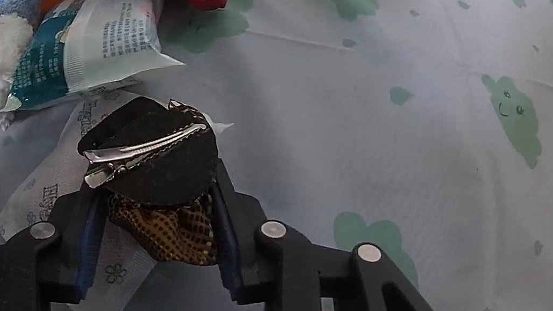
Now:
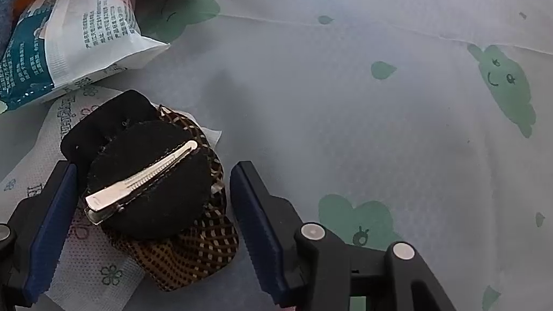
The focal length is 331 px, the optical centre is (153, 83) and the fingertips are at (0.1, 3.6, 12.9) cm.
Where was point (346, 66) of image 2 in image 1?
[366, 90]
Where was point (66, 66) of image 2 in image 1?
[82, 72]
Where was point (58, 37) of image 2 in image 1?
[78, 43]
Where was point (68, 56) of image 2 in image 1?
[85, 62]
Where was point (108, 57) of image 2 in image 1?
[124, 69]
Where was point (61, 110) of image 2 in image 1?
[81, 114]
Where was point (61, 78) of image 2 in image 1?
[76, 83]
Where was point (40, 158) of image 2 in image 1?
[60, 160]
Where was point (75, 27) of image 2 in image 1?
[96, 35]
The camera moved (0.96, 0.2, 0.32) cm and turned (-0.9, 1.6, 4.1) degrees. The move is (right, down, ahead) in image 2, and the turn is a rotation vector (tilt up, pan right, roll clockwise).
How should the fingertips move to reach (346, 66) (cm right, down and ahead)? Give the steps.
Same point in image 1: (366, 90)
Lens distortion: too large to triangulate
Depth ≈ 14.7 cm
Right of the camera ≈ 9.7 cm
Down from the camera ≈ -0.8 cm
Offset = (right, down, depth) − fingertips = (9.7, -0.8, 14.7) − (0.1, 3.6, 12.9) = (9.6, -4.4, 1.8) cm
Would the fingertips close on that exact spot? no
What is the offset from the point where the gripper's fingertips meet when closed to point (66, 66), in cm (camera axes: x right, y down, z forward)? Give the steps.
Same point in image 1: (82, 72)
Lens distortion: small
Corrected for the turn = (82, 72) rotated by (0.9, -1.6, -4.1) degrees = (71, 72)
Parallax in y = 72 − 66 = 6 px, too small to triangulate
Depth ≈ 14.7 cm
Right of the camera = (x − centre x) × depth / focal length = (66 − 153) × 14.7 / 331 = -3.9 cm
Down from the camera = (y − centre y) × depth / focal length = (66 − 83) × 14.7 / 331 = -0.8 cm
Offset = (right, down, depth) − fingertips = (-3.9, -0.8, 14.7) − (0.1, 3.6, 12.9) = (-4.0, -4.4, 1.8) cm
Would the fingertips close on that exact spot? no
